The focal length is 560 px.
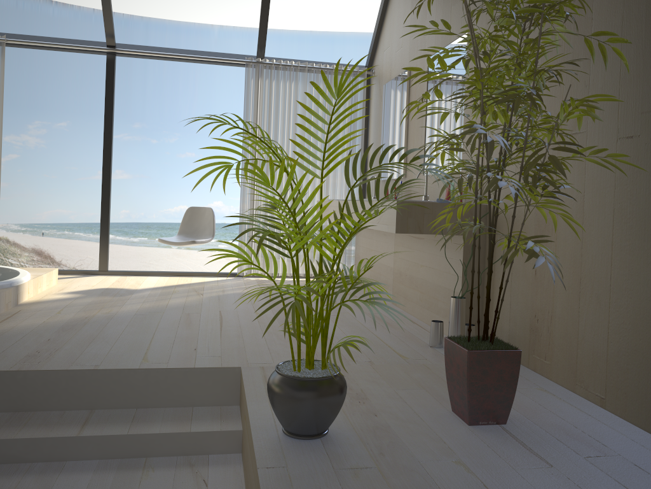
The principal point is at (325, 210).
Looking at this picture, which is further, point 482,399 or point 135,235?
point 135,235

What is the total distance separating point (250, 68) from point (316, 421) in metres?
4.18

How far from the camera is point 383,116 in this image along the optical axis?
510 centimetres

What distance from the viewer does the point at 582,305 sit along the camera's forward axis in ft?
7.59

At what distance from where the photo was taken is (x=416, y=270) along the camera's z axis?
3822 mm

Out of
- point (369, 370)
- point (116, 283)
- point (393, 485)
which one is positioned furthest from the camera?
point (116, 283)

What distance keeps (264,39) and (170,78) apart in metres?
10.7

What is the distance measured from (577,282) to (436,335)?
0.88m

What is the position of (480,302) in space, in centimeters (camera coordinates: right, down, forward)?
(87, 52, 315)

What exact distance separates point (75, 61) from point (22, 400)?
13.8 metres

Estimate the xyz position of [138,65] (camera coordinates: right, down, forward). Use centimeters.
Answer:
(-496, -386, 1495)

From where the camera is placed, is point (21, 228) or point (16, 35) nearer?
point (16, 35)

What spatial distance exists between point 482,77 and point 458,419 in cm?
118

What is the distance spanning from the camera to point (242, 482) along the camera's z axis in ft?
6.59

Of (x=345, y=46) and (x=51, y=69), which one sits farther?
(x=345, y=46)

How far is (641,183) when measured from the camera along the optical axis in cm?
202

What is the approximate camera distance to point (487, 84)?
72.9 inches

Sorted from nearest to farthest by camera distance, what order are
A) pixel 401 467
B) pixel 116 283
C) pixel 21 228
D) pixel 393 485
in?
1. pixel 393 485
2. pixel 401 467
3. pixel 116 283
4. pixel 21 228

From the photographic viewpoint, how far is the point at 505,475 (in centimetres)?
158

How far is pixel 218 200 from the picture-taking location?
15500 millimetres

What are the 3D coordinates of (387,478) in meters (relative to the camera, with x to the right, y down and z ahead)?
(0.17, 0.73, 1.54)

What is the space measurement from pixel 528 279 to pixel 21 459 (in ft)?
7.46

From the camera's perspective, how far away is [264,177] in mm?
1597
